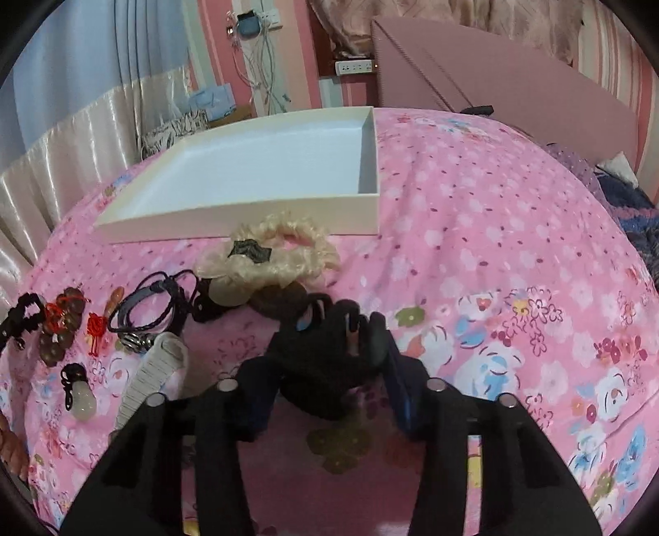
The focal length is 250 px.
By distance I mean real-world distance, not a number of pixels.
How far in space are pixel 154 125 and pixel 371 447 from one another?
3.430 feet

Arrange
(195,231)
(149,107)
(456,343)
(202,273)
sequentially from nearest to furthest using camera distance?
(456,343) → (202,273) → (195,231) → (149,107)

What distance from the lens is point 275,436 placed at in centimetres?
9.5

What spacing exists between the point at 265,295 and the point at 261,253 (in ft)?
0.08

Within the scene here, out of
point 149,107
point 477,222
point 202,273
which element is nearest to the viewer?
point 202,273

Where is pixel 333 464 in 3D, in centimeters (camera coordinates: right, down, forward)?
(0.1, 8.1, 8.4)

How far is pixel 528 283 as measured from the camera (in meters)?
0.13

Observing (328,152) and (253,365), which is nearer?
(253,365)

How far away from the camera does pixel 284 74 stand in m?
0.79

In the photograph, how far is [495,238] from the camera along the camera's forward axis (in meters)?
0.16

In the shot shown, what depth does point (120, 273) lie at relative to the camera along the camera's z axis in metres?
0.19

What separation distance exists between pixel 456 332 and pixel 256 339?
0.11 meters

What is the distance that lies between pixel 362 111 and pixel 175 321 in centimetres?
33.6

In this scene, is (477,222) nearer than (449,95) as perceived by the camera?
Yes

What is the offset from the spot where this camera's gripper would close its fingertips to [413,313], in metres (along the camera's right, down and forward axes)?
(0.043, -0.014, 0.000)

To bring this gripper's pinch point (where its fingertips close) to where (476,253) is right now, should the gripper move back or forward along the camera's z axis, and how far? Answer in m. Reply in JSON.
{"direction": "forward", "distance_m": 0.021}

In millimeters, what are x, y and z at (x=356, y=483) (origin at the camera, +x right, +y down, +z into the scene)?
(11, 88, 77)

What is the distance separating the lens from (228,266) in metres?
0.13

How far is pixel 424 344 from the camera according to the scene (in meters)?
0.12

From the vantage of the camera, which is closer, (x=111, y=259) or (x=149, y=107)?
(x=111, y=259)

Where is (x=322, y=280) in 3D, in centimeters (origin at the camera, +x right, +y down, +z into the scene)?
(-0.5, 0.6, 15.4)

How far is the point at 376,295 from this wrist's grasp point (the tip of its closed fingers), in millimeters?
36

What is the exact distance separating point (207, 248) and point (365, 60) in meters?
0.97

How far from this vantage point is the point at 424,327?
12.2 cm

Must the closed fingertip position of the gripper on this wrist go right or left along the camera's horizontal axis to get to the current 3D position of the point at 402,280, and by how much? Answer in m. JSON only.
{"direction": "right", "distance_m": 0.041}

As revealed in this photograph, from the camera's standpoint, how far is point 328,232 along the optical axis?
0.577 feet

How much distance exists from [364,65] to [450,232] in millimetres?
950
